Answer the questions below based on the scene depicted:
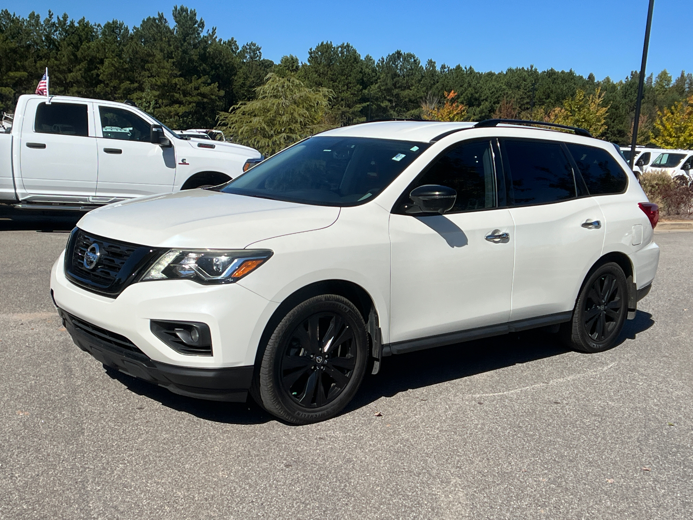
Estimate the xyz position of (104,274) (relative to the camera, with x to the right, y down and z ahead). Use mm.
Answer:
(-1366, 84, 3818)

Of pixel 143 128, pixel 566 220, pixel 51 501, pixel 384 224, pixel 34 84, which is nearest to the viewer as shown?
pixel 51 501

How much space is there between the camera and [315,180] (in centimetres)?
475

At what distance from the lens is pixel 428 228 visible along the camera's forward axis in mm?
4363

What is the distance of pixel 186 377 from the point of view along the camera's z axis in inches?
141

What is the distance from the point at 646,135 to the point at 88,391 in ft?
223

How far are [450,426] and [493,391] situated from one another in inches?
30.0

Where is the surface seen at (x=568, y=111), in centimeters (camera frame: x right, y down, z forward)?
(1711, -1143, 5222)

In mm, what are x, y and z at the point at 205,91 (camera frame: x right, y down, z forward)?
(-14376, -17106, 68875)

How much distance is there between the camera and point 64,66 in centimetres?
5694

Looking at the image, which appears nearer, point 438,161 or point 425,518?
point 425,518

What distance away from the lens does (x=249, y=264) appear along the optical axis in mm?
3619

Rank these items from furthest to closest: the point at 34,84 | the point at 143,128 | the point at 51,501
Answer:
the point at 34,84 → the point at 143,128 → the point at 51,501

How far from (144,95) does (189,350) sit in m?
61.0

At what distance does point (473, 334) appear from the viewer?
15.5 ft

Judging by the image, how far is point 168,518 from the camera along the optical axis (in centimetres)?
299

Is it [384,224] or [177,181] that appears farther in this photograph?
[177,181]

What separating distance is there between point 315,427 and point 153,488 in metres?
1.08

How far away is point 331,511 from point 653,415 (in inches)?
98.4

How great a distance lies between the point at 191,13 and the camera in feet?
250

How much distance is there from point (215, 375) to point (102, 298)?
31.0 inches

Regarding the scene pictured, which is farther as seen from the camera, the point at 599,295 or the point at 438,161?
the point at 599,295

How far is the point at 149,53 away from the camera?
68.6 metres
